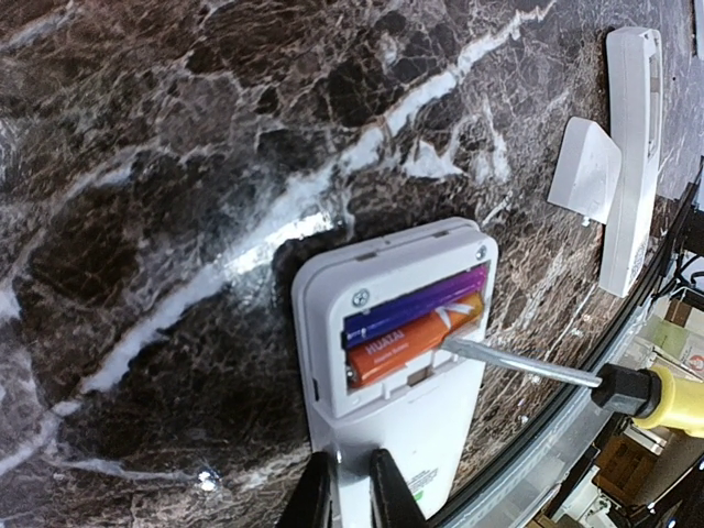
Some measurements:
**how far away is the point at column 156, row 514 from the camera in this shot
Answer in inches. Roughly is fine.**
3 in.

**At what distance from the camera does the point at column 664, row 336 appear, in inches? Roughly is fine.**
23 in.

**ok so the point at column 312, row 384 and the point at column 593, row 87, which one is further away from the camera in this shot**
The point at column 593, row 87.

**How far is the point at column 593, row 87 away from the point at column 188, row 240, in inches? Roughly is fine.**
6 in.

